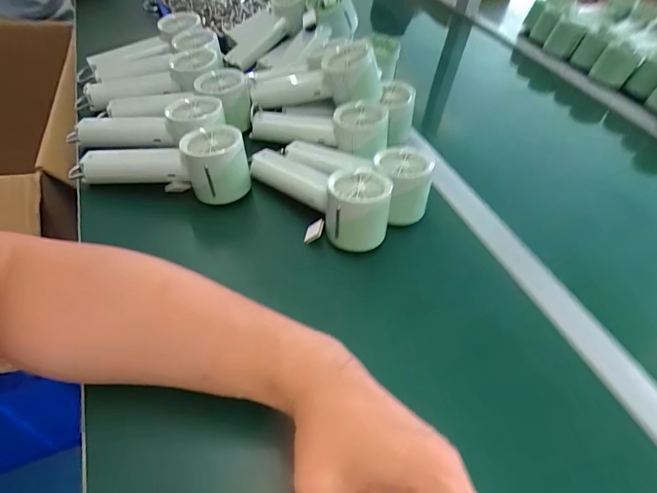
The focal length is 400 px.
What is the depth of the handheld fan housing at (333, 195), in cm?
42.0
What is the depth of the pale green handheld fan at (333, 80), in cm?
50.4
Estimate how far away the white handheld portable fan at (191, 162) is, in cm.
42.9
